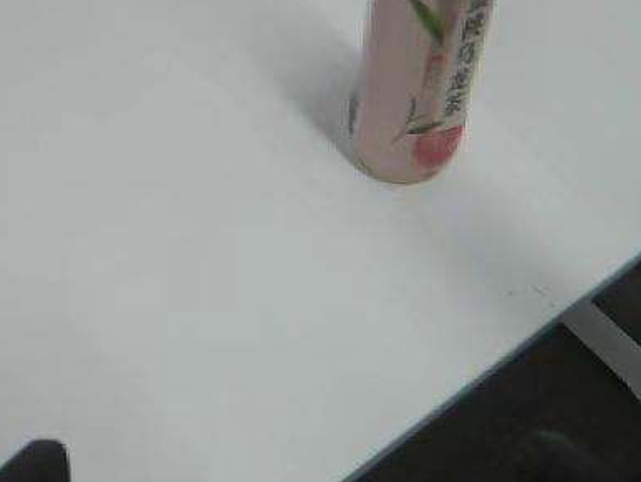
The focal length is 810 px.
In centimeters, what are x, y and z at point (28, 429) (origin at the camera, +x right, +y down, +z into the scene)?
(-12.8, 8.3, 35.2)

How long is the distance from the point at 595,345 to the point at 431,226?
0.885 metres

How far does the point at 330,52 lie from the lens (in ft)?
1.628

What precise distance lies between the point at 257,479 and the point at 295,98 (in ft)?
0.739

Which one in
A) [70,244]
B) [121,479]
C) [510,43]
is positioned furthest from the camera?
[510,43]

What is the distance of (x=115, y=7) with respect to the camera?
20.20 inches

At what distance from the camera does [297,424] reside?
0.359 m

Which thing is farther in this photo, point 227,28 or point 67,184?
point 227,28

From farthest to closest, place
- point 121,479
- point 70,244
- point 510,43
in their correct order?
point 510,43 > point 70,244 > point 121,479

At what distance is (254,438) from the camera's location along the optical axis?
354 mm

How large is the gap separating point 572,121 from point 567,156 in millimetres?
27

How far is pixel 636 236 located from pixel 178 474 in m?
0.256

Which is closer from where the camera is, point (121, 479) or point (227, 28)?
point (121, 479)

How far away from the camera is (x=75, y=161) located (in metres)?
0.440

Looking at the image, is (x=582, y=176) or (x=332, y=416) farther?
(x=582, y=176)

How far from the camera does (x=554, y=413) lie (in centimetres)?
117.6

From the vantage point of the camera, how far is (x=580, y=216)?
0.431 m

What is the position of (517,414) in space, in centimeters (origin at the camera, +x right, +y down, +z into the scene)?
(27.8, 24.7, 117.2)

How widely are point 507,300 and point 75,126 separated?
25.3 centimetres

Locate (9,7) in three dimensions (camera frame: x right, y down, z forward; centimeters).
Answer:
(-19.6, -14.7, 50.9)

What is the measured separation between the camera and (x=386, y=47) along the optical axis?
0.368 meters

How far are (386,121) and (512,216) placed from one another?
0.085m

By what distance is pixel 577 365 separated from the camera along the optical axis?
1219mm
